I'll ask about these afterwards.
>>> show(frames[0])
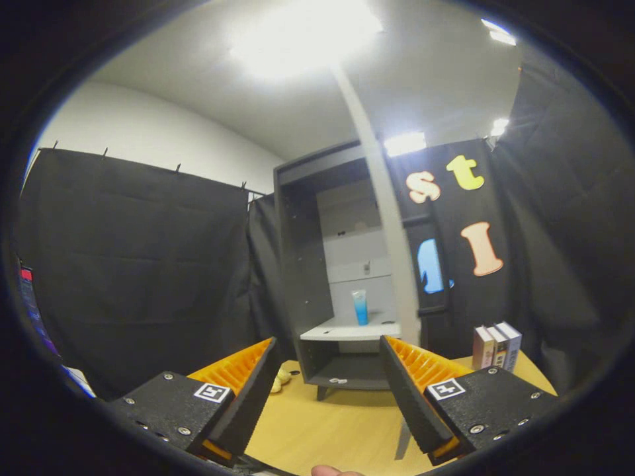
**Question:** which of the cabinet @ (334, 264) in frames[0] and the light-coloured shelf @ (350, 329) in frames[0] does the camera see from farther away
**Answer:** the cabinet

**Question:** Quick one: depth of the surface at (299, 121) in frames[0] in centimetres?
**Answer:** 239.9 centimeters

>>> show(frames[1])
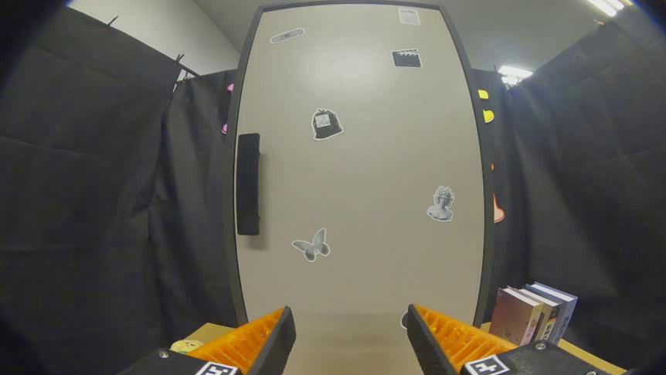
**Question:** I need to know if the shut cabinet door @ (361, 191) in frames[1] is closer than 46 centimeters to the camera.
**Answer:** yes

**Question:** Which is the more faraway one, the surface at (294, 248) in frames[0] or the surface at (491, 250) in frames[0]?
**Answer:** the surface at (491, 250) in frames[0]

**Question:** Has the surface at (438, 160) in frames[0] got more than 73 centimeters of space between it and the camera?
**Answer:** yes

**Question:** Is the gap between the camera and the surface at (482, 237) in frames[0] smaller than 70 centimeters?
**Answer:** no

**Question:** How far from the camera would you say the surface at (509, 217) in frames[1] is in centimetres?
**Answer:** 84.3 centimeters

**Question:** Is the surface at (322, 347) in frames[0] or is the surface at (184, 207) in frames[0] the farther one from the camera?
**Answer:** the surface at (184, 207) in frames[0]

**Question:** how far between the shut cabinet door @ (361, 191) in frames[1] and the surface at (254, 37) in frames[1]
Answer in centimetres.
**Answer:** 33.9 centimeters

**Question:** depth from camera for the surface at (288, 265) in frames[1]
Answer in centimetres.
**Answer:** 29.0 centimeters

